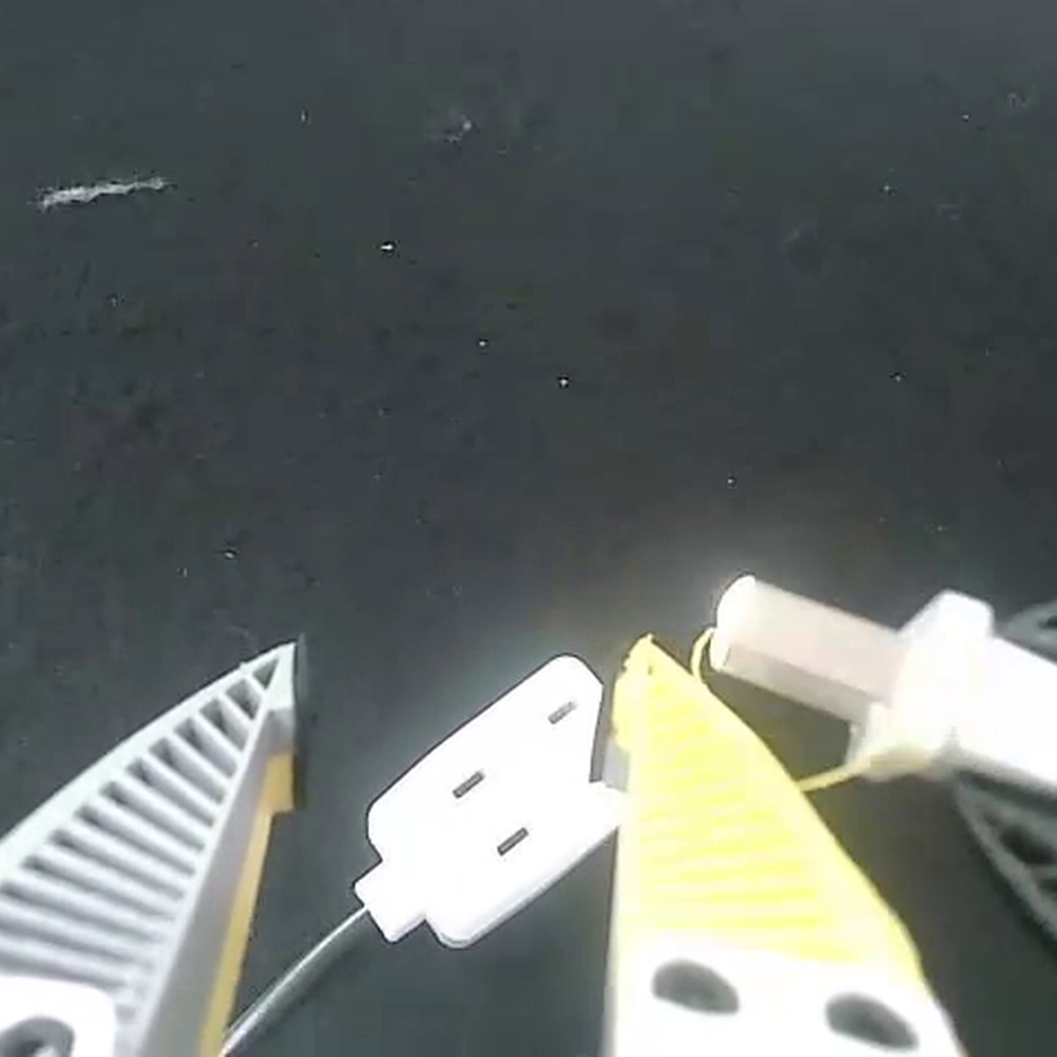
What's the grasp width for the white outlet socket at pixel (494, 802)? Report lengths in centimeters. Digits only. 2.9
From the camera, how far is the white outlet socket at pixel (494, 802)? Report lengths in centimeters. Digits only. 17.3
how long is the thing, the white outlet socket at pixel (494, 802)
Report lengths in centimeters. Digits only. 4.9
